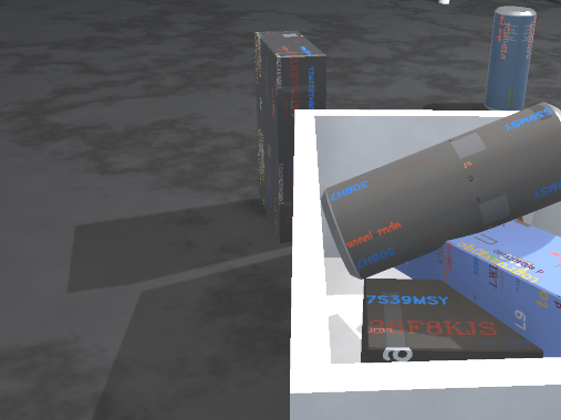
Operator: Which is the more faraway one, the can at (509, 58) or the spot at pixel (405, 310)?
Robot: the can at (509, 58)
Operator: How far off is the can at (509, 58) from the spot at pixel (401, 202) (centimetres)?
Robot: about 58 cm
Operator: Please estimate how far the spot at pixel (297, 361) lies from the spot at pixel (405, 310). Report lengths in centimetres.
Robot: about 11 cm
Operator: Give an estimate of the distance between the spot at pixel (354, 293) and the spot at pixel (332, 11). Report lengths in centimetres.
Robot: about 122 cm
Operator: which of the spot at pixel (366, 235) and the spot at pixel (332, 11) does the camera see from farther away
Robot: the spot at pixel (332, 11)
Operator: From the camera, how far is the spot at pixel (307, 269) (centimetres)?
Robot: about 28 cm
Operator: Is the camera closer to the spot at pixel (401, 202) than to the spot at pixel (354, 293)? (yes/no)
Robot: yes
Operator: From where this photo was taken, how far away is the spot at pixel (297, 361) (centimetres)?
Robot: about 23 cm
